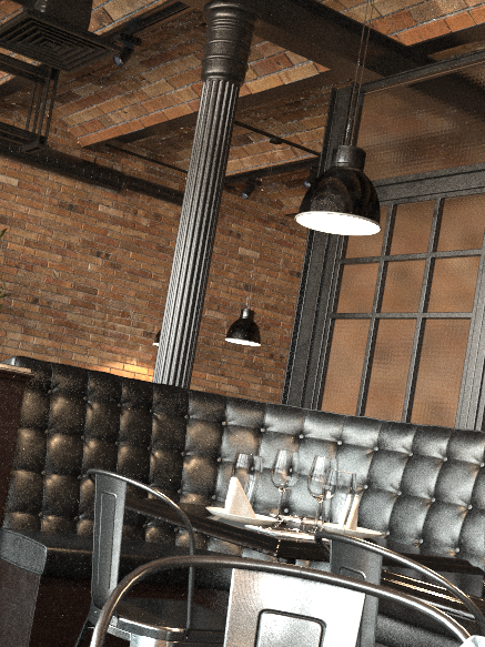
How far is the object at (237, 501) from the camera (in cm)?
315.1
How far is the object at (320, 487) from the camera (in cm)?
304.3
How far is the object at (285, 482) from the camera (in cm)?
331.5
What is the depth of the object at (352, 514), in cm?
337.3
